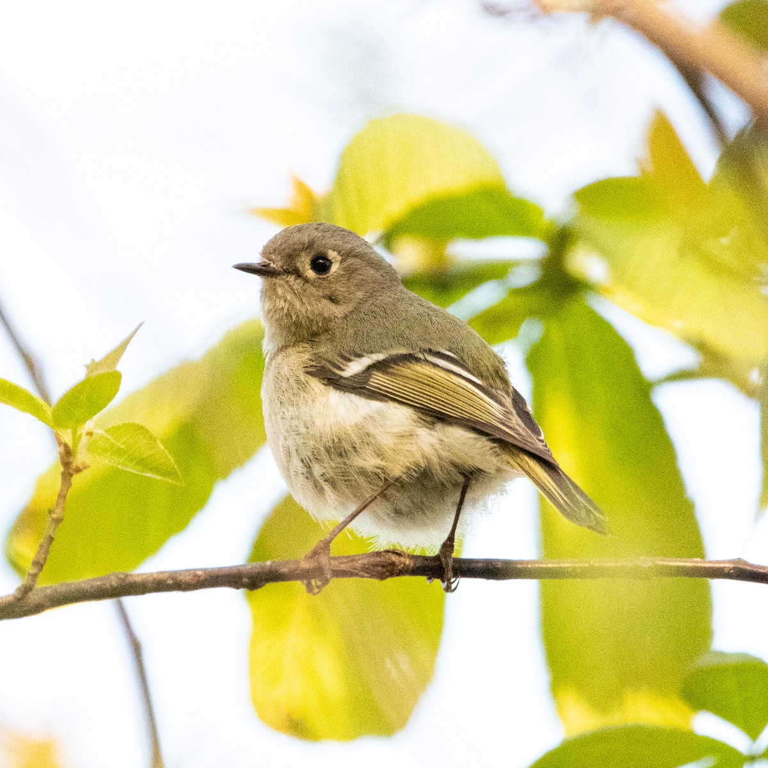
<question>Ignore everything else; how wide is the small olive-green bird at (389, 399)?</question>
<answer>Close to 5.4 cm.</answer>
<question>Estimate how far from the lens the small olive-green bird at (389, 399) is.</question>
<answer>That's 30.3 cm.</answer>
